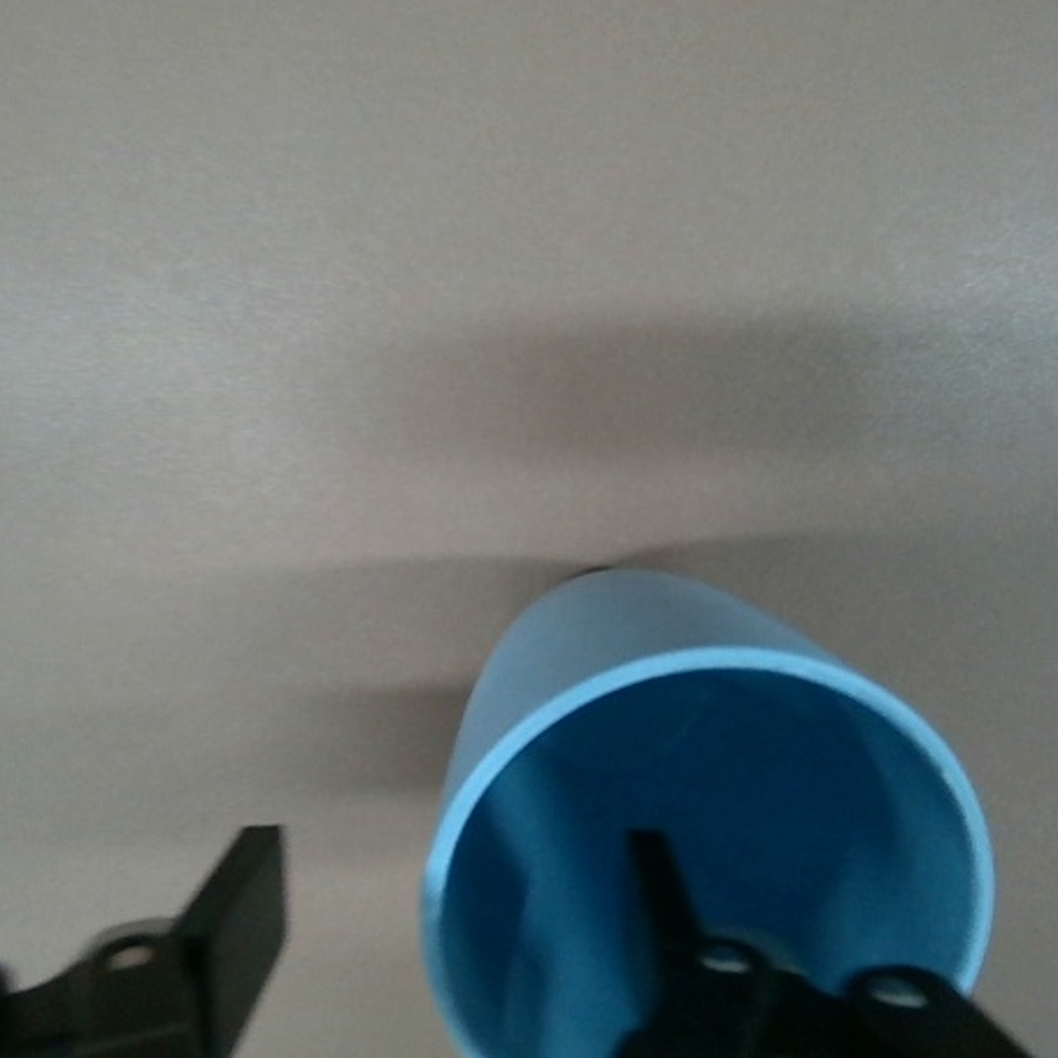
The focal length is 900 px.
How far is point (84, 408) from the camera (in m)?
0.201
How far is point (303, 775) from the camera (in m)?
0.222
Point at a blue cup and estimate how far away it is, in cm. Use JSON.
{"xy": [875, 852], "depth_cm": 15.0}
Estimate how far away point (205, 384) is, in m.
0.201
